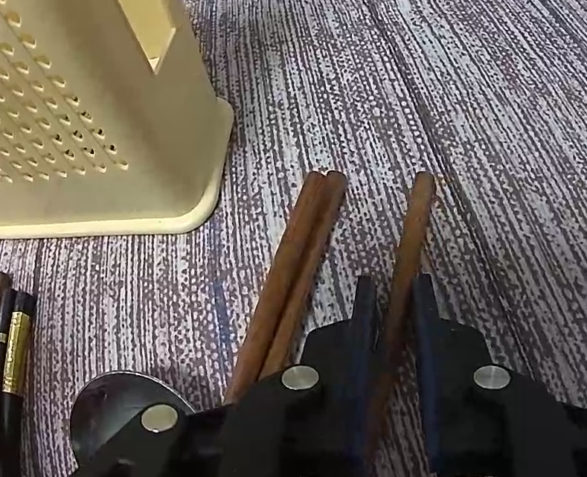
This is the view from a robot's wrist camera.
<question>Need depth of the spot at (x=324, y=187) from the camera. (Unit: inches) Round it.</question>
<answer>Around 5 inches.</answer>
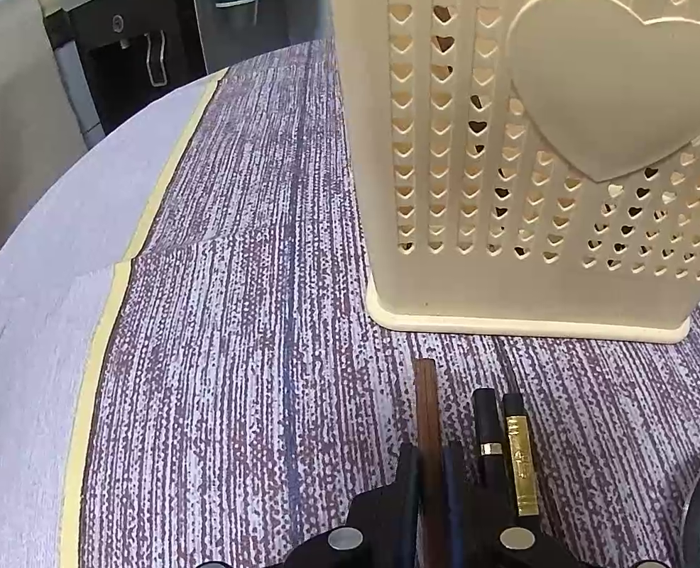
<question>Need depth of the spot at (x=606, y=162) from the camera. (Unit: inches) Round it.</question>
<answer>Around 4 inches.</answer>
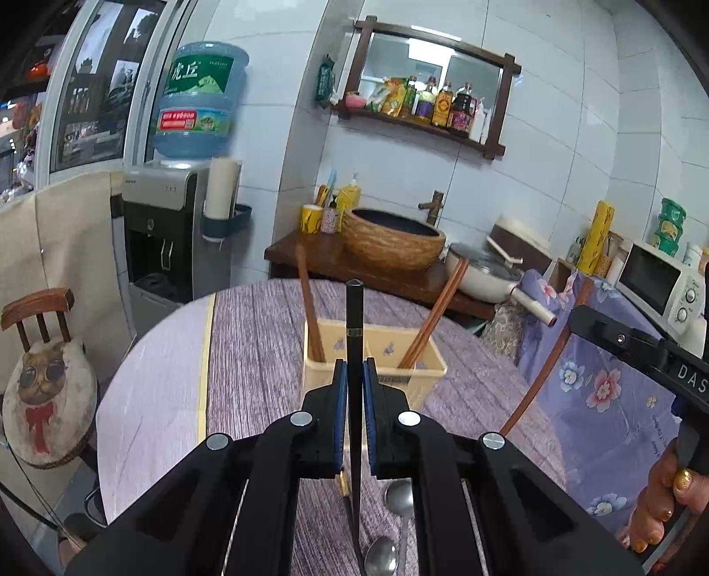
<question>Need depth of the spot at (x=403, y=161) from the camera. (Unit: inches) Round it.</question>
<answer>Around 42 inches.</answer>
